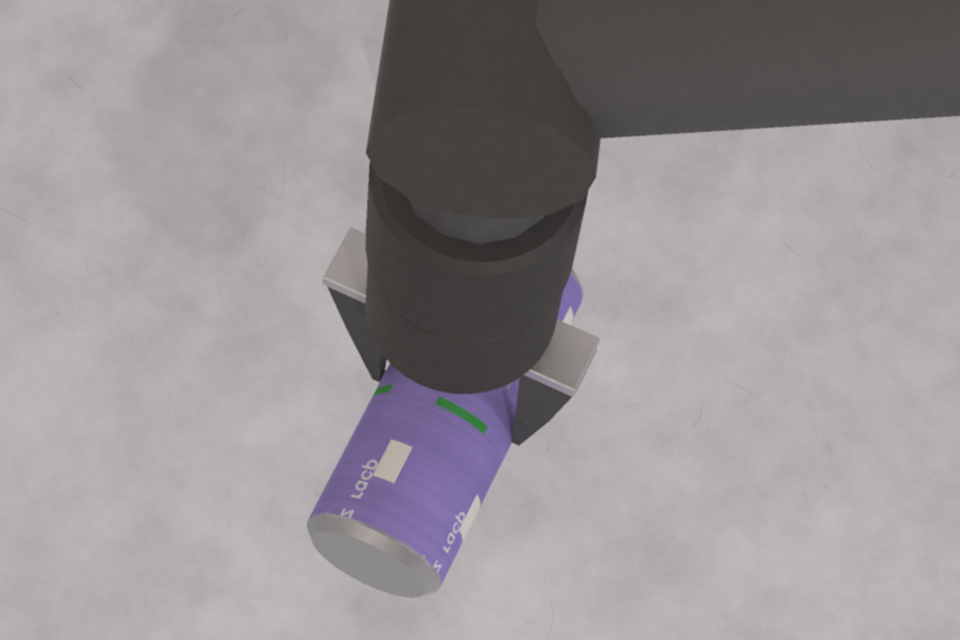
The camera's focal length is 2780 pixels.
The depth of the point at [516, 359] is 0.91 m.
Depth comparison of the point at [367, 415] and the point at [520, 459]: the farther is the point at [520, 459].
The camera is separated from the point at [81, 57] by 1.44 m.
